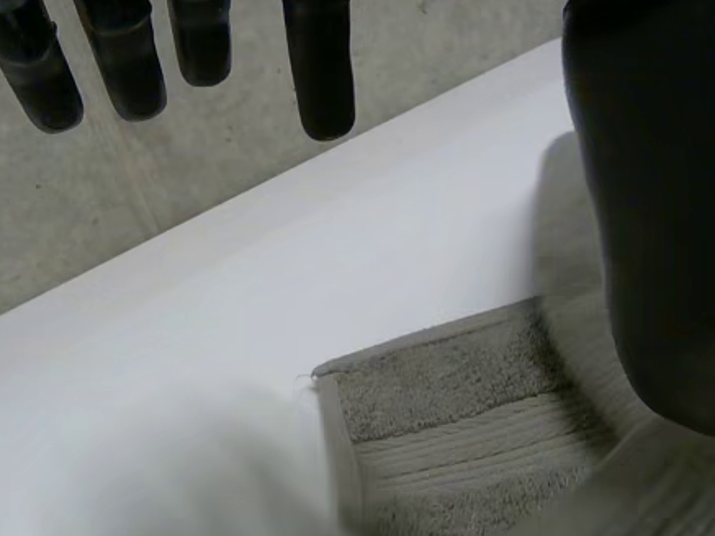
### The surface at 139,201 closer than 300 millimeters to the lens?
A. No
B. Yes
A

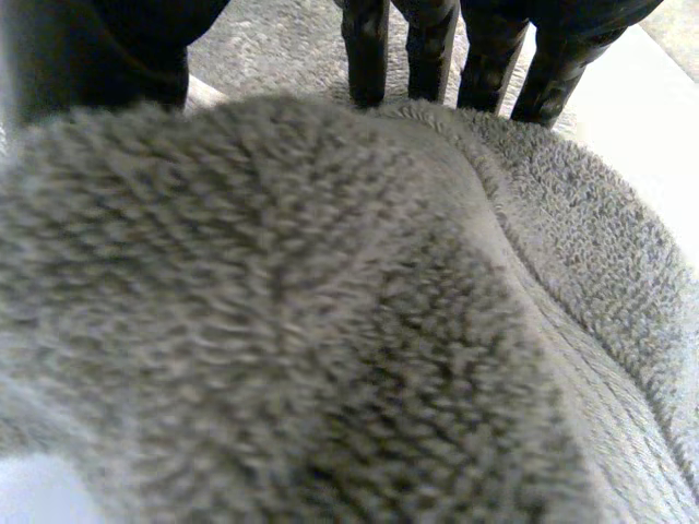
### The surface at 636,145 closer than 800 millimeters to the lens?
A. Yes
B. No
A

